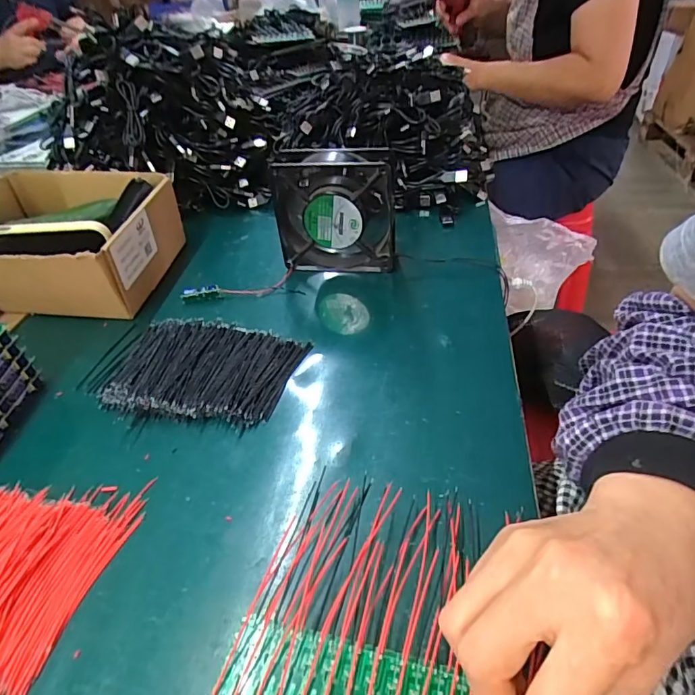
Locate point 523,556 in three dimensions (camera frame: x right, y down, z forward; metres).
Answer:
(0.076, 0.090, 0.209)

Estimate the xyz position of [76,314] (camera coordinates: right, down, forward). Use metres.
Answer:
(-0.281, -0.034, 0.506)

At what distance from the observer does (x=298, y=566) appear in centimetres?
29.3

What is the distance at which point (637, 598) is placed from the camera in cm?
17.8

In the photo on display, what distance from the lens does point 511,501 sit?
12.36 inches

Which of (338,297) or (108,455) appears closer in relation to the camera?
(108,455)

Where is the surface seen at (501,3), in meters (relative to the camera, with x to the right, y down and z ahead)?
(0.331, -0.742, 1.050)

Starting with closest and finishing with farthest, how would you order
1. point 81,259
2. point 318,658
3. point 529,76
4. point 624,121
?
point 318,658 → point 81,259 → point 529,76 → point 624,121

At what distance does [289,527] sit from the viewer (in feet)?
1.03

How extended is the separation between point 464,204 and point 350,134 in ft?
0.54

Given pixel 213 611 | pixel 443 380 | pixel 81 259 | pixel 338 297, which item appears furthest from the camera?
pixel 338 297

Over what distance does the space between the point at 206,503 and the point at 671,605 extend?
267mm

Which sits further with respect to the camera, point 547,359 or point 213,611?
point 547,359

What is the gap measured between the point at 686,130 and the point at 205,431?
7.911 feet

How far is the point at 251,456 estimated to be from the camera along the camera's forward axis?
36.1 centimetres

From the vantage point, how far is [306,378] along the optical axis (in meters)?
0.42

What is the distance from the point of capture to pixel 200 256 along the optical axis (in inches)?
23.10

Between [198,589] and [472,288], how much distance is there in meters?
0.36

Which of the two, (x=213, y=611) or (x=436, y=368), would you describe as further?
(x=436, y=368)

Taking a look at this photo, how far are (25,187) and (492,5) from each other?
98.6 centimetres

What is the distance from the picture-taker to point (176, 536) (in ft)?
1.04

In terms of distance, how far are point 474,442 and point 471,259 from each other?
24.2cm

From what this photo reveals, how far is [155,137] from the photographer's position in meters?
0.59
